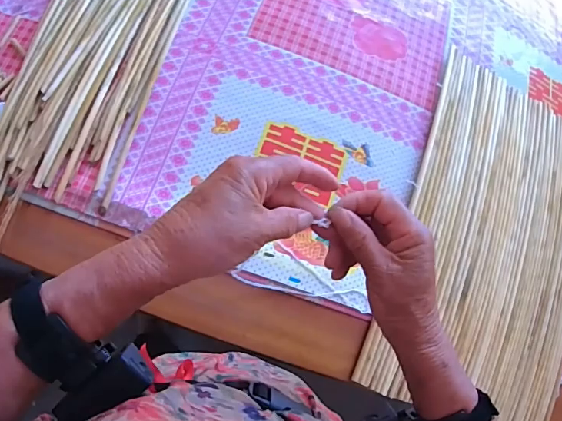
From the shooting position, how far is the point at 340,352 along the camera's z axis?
0.555m

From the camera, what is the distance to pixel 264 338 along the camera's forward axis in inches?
21.64

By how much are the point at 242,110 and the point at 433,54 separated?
325 mm

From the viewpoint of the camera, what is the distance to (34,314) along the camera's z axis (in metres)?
0.244

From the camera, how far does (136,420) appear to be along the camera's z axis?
9.50 inches

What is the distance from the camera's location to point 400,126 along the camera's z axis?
648 mm

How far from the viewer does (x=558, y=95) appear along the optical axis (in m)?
0.738

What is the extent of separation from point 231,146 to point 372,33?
0.289 meters

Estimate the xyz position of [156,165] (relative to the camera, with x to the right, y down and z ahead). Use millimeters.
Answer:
(-152, -56, 568)

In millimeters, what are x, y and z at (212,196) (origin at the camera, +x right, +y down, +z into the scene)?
(-41, -8, 283)

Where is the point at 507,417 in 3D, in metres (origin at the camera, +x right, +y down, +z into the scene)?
(0.326, 0.284, 0.568)

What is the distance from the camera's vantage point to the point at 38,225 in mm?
519

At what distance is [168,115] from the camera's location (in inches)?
23.07

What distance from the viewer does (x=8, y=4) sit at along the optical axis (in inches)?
21.93
